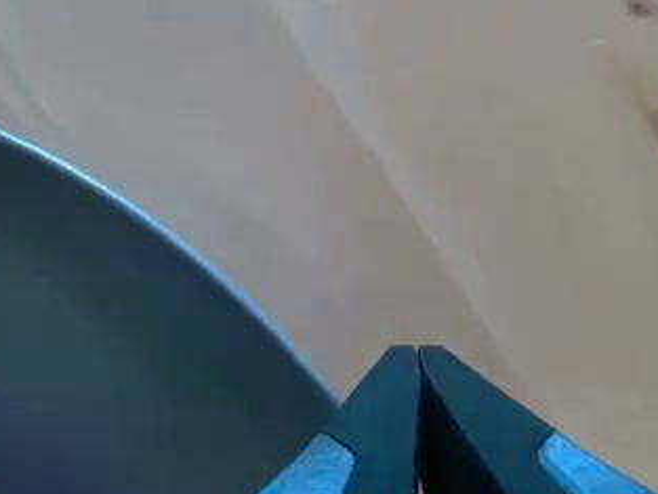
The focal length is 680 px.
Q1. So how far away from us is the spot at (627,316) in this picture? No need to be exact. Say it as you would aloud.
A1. five inches

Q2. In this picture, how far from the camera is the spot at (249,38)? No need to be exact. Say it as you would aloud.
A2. five inches

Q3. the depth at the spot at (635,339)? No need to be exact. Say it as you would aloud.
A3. five inches

